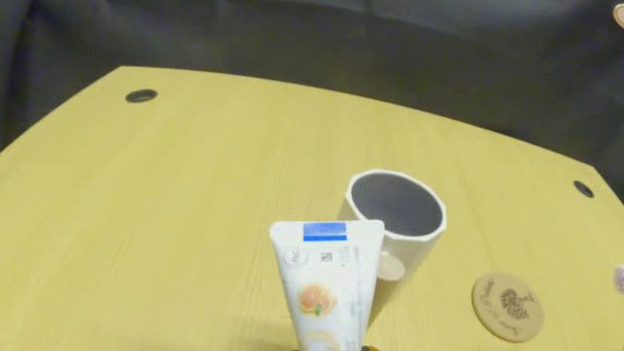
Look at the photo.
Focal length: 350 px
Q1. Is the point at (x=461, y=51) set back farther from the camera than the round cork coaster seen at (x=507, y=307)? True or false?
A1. True

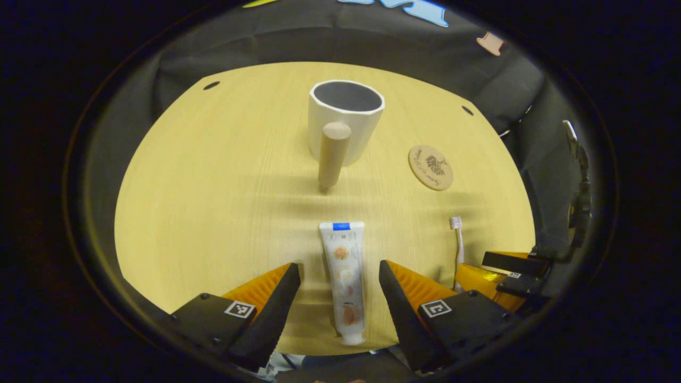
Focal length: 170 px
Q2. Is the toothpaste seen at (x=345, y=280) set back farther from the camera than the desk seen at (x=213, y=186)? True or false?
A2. False

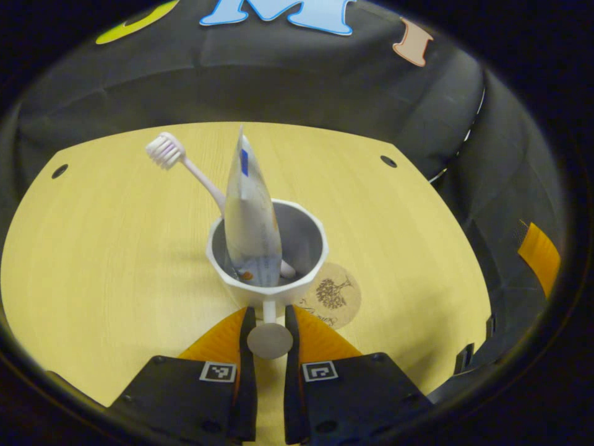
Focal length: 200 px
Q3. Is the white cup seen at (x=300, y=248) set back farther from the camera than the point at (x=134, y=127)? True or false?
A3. False

